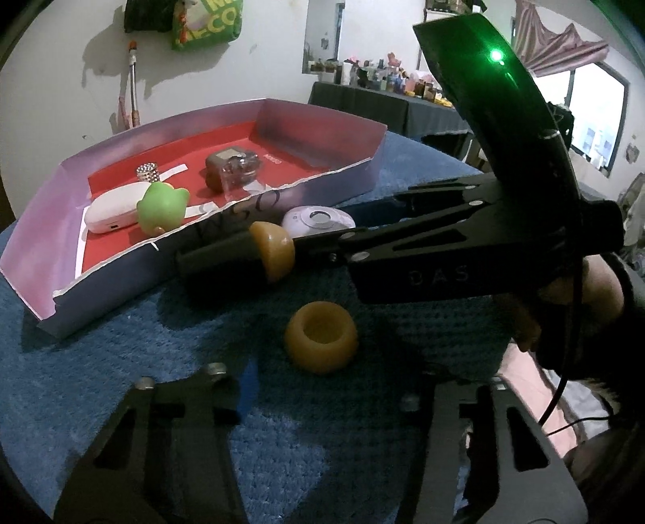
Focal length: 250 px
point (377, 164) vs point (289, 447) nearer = point (289, 447)
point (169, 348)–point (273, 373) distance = 6 cm
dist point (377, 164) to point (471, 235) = 17 cm
